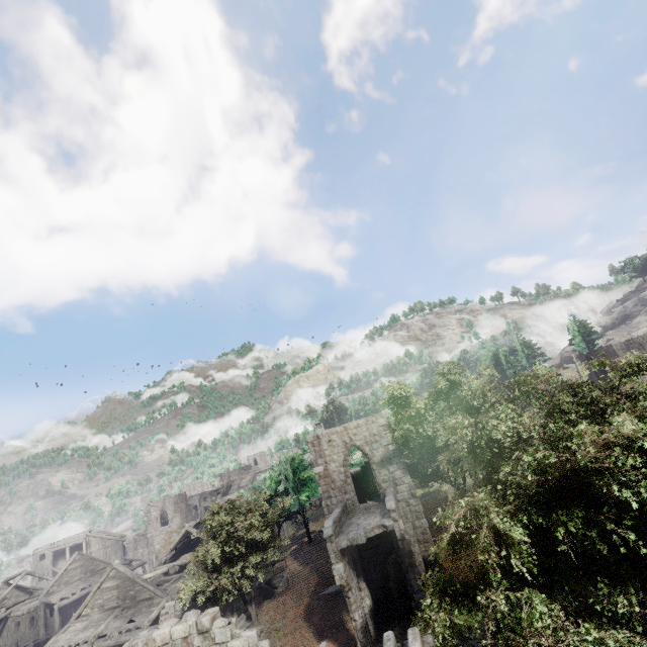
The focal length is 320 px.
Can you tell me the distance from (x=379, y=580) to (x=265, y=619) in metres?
7.96

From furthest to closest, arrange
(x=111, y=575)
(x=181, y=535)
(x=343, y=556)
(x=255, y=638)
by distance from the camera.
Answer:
(x=181, y=535)
(x=111, y=575)
(x=343, y=556)
(x=255, y=638)

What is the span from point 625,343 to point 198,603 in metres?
49.2

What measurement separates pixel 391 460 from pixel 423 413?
12.4ft

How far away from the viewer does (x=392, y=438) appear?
2178 cm

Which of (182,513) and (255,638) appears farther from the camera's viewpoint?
(182,513)

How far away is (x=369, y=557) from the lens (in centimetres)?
1997

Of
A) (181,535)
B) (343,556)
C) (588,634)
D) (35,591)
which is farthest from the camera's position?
(35,591)

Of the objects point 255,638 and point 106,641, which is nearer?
point 255,638

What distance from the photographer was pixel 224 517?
2045cm

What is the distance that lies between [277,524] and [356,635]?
72.4 ft

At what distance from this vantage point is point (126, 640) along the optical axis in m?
22.1

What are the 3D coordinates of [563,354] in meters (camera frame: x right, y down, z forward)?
(55.80, 7.17, 75.19)

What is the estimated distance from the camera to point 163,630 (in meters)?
11.2

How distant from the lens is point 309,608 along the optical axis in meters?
20.6

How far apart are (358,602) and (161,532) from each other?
2073 inches

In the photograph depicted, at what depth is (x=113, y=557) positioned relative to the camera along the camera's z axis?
5784 centimetres

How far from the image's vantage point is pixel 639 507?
279 inches

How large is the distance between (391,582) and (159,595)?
18.5m

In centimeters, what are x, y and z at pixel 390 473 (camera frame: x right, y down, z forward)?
(440, 982, 2116)

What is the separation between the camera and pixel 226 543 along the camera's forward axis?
20.0 metres

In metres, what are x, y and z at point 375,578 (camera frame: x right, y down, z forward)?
(3.15, 15.45, 19.58)

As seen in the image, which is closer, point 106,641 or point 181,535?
point 106,641
